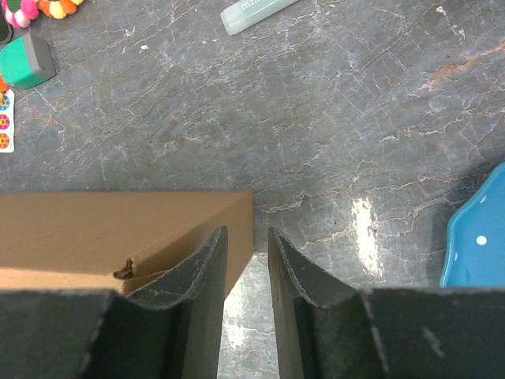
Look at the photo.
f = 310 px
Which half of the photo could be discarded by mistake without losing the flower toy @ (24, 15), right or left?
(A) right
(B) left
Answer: A
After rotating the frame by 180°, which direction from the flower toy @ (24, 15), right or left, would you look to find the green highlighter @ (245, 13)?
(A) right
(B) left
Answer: B
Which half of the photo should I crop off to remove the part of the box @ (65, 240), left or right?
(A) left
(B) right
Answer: A
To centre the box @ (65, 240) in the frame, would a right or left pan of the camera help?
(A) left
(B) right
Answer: A
